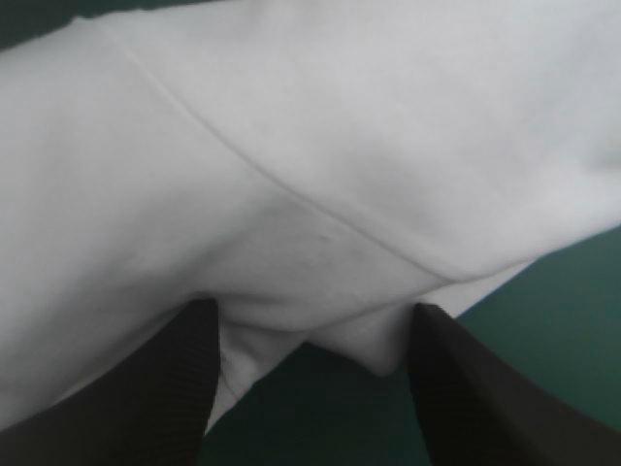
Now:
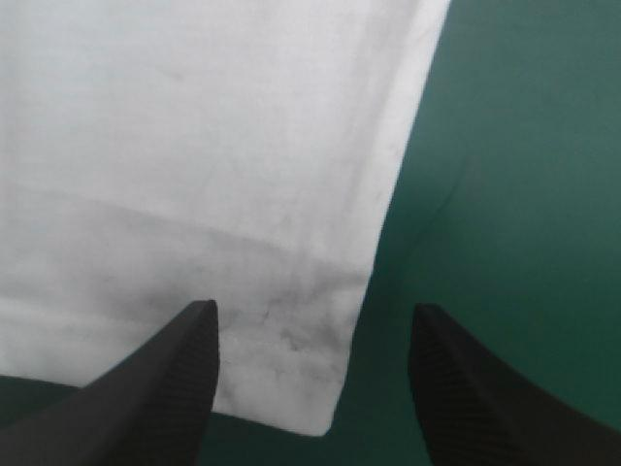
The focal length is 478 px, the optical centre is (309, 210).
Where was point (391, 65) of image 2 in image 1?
out of view
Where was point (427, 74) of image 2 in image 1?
out of view
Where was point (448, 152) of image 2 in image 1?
out of view
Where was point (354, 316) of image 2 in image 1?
out of view
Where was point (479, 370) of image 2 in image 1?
on the gripper
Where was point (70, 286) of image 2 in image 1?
out of view
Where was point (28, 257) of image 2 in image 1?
out of view
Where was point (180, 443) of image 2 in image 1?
on the gripper
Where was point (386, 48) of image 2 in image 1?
out of view
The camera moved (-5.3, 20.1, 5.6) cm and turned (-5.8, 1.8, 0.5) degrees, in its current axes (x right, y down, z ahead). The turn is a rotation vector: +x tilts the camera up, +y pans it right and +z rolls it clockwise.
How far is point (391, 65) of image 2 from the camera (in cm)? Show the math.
Match in image 1: out of view, so can't triangulate
Depth ≈ 12.1 cm
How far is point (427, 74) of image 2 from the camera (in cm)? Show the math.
Match in image 1: out of view, so can't triangulate
Depth ≈ 12.2 cm
